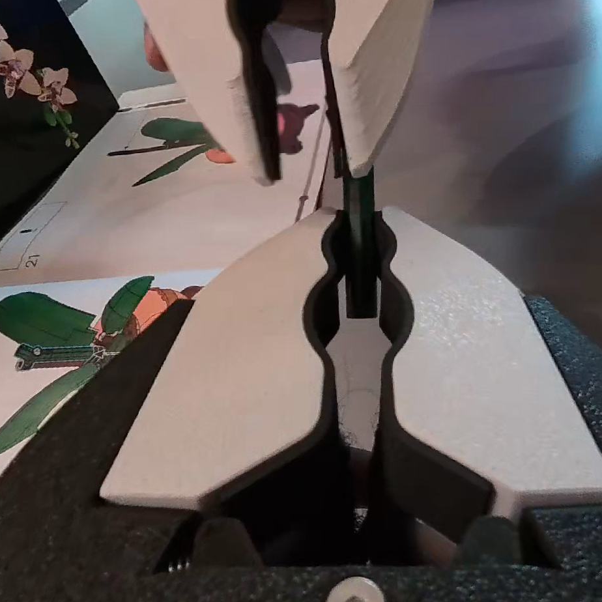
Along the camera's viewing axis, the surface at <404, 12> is 3.8 in out.
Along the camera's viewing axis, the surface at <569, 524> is 2.4 in out.
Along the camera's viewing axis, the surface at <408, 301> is 3.7 in out.
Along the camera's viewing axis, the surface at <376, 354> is 7.8 in out.
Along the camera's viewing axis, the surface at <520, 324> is 3.4 in out.
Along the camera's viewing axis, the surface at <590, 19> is 11.7 in out.
